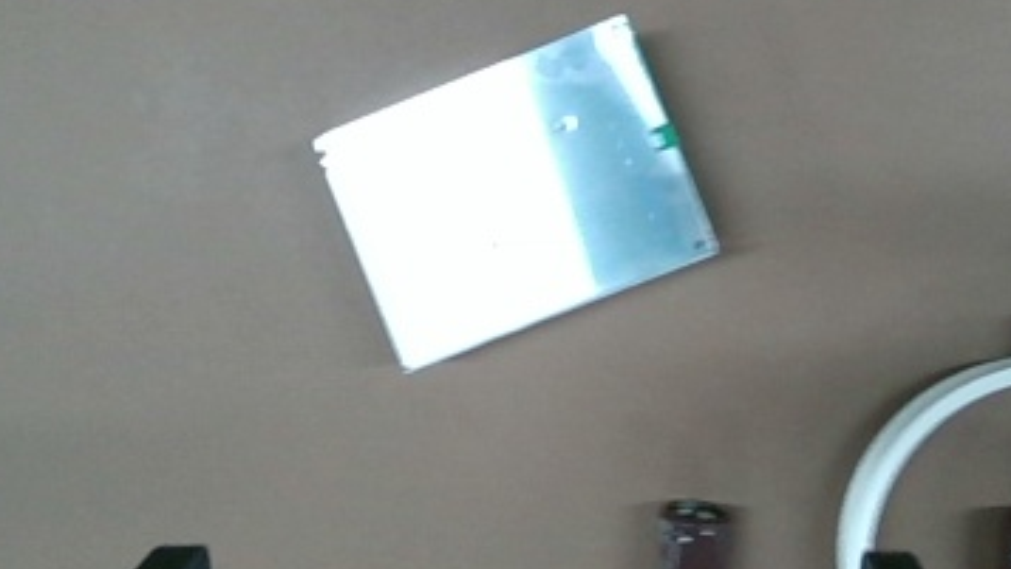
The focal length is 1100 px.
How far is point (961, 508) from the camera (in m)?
0.456
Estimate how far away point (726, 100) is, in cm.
45.7
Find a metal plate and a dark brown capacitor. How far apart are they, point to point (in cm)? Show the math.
Metal plate: pixel (516, 196), depth: about 42.4 cm
Dark brown capacitor: pixel (692, 525), depth: about 43.7 cm
Difference across the image: about 14.8 cm
Depth difference = 43.7 - 42.4 = 1.3 cm
Distance = sqrt(difference across the image^2 + depth difference^2) = sqrt(14.8^2 + 1.3^2) = 14.9 cm
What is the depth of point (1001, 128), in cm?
45.2
